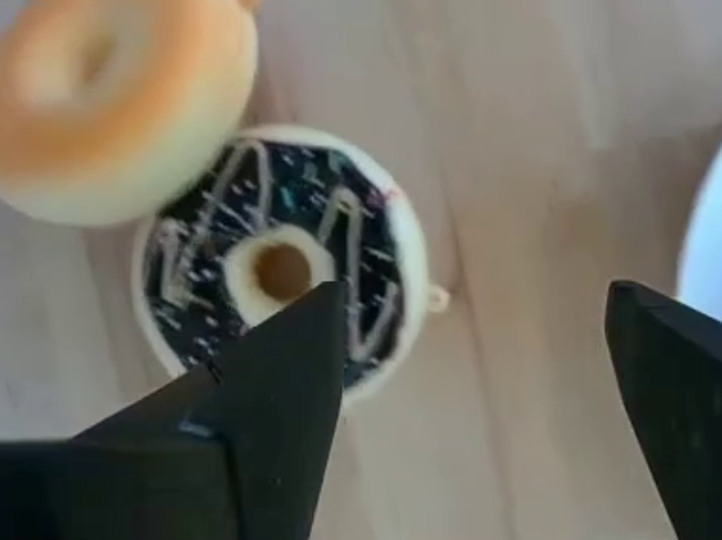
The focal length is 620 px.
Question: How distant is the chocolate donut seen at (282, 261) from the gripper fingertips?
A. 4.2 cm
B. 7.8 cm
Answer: B

